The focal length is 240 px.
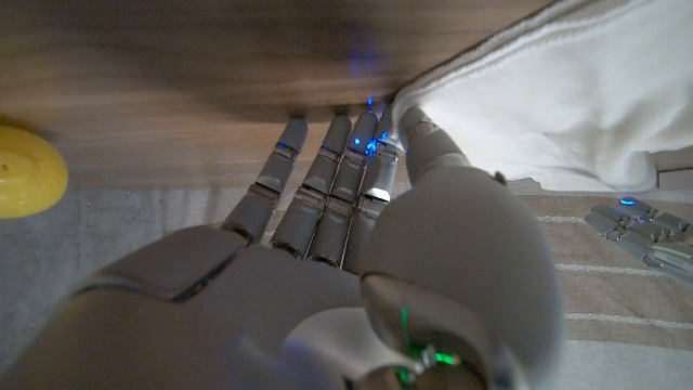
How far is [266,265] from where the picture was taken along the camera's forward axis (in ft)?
0.226

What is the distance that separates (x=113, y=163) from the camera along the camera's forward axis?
282 mm

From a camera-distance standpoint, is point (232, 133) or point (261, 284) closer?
point (261, 284)

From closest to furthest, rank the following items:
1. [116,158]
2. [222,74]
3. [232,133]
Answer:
[222,74], [232,133], [116,158]

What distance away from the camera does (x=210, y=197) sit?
66.9cm

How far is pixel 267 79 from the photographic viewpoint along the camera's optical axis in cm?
10.7

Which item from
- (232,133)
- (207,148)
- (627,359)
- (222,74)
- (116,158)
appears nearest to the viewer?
(222,74)

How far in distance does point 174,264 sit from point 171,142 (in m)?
0.182

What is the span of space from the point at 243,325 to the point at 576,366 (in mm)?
846

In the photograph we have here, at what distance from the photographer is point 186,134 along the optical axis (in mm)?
181

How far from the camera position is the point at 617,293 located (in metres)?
0.576

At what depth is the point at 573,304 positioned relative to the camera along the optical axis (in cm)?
58.3

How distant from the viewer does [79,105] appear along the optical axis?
0.132 metres

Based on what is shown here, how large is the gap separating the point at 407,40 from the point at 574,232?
73.6 centimetres

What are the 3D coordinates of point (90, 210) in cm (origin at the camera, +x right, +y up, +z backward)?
(-56.8, -1.4, -52.5)

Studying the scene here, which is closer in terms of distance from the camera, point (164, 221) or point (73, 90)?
point (73, 90)

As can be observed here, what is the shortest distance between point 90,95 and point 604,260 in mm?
890

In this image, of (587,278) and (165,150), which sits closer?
(165,150)

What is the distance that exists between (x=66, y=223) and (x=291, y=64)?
678 millimetres

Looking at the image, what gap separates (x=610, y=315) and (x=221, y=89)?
876mm

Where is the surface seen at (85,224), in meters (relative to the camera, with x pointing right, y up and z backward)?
(-0.570, -0.042, -0.516)

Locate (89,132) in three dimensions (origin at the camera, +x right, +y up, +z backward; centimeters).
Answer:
(-19.2, 4.8, -17.7)

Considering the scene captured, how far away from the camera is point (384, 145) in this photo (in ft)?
0.445
